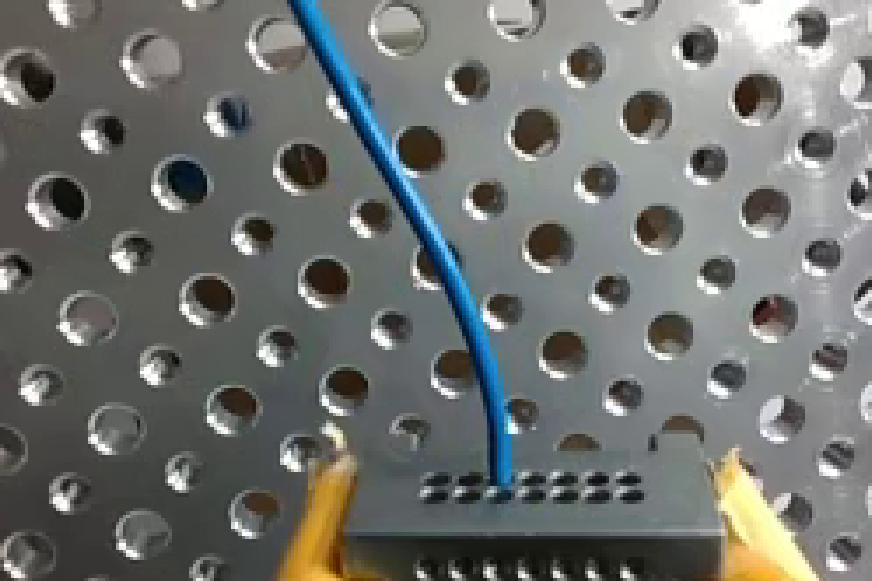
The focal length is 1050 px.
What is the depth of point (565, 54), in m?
0.181
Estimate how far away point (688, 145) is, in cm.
18.7
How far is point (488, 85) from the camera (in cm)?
18.1
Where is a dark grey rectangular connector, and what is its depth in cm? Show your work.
Position in the image: (600, 537)
Edge pixels: (343, 545), (721, 518)
Size in pixels = √((721 - 343)² + (545 - 518)²) = 379 px
True size ≈ 4.3 cm
Depth = focal length · true size / size in pixels = 1050 · 4.3 / 379 = 11.9 cm
